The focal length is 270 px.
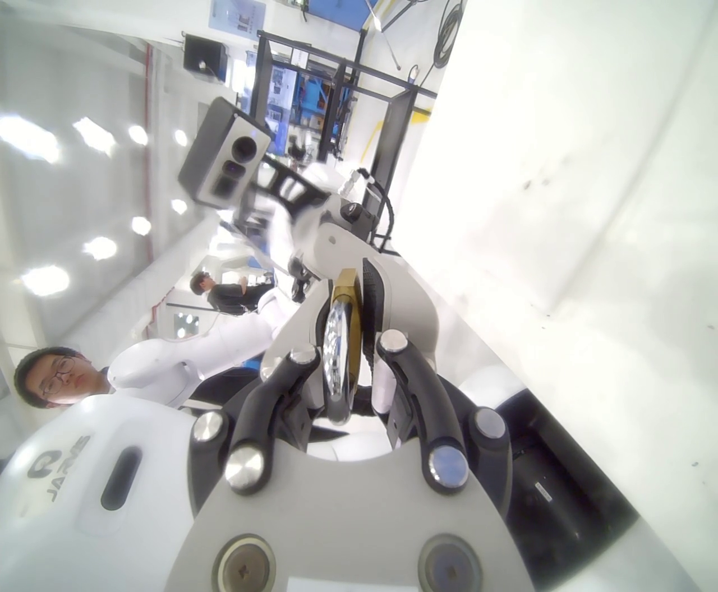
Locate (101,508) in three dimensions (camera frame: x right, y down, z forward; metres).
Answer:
(-0.249, 0.221, 0.241)

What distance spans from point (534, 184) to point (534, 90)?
12.8 centimetres

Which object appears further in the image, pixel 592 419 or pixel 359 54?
pixel 359 54

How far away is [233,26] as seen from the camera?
3478mm

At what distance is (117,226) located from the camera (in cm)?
412.9

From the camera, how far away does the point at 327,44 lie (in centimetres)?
365.4

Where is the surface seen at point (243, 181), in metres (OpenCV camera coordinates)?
(-0.080, -0.077, 0.196)

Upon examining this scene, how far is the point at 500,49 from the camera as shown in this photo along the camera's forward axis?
1.249 feet

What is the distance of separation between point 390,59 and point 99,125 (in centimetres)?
396.1

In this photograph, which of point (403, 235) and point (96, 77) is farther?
point (96, 77)

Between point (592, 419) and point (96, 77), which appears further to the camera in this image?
point (96, 77)

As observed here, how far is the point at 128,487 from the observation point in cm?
27.0

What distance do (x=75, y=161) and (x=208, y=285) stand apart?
3079 millimetres

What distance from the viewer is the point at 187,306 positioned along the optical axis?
4.989 m

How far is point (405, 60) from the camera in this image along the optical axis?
2.282 metres

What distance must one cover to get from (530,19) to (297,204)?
0.414 m

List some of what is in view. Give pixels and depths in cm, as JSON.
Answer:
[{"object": "shiny shackle", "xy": [336, 354], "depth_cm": 8.2}]

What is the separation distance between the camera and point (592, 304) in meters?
0.230
